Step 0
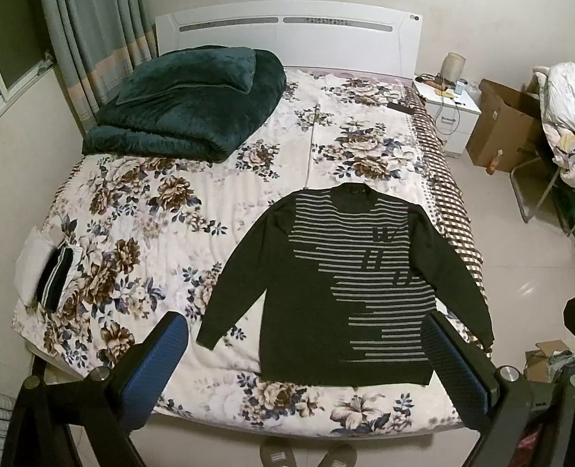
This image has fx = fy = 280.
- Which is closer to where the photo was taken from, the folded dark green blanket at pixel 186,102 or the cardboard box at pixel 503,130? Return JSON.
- {"value": "folded dark green blanket"}
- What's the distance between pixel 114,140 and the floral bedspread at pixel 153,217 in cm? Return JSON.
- {"value_cm": 49.6}
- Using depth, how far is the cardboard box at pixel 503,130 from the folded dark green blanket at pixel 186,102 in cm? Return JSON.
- {"value_cm": 187.8}
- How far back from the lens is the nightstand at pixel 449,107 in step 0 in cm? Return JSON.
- {"value_cm": 137.3}
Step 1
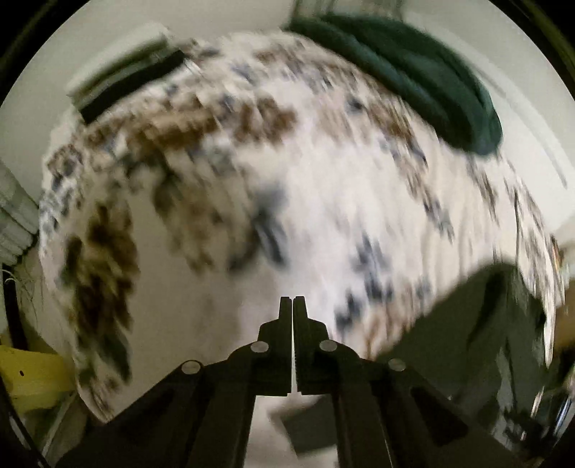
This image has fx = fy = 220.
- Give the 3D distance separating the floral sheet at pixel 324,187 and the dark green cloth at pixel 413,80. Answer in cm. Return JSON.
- {"value_cm": 54.5}
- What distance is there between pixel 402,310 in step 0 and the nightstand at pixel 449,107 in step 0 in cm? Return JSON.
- {"value_cm": 137.1}
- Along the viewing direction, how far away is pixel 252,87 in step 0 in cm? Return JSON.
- {"value_cm": 115.4}
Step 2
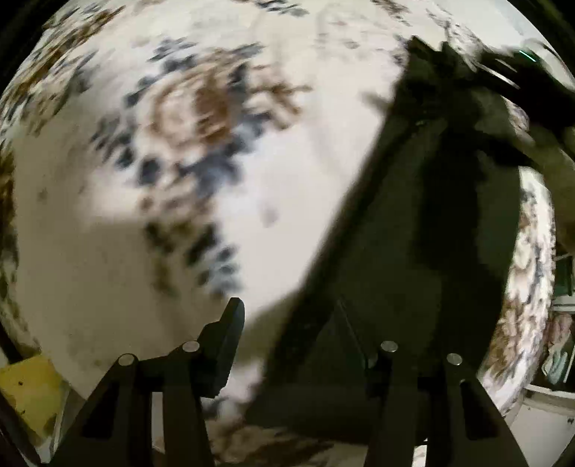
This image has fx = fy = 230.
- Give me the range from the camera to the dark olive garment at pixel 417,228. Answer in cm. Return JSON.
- {"value_cm": 15.0}
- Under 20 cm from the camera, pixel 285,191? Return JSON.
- {"value": true}
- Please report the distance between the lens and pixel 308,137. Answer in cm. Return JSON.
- {"value_cm": 14.3}
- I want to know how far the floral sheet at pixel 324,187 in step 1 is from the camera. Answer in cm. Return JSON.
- {"value_cm": 24.3}
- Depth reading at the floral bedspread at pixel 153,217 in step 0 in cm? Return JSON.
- {"value_cm": 87.2}
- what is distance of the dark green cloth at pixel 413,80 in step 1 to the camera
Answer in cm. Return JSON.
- {"value_cm": 42.6}
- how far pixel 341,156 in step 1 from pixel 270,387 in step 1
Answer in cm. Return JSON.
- {"value_cm": 28.0}
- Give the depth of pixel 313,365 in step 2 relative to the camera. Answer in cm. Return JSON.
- {"value_cm": 12.5}
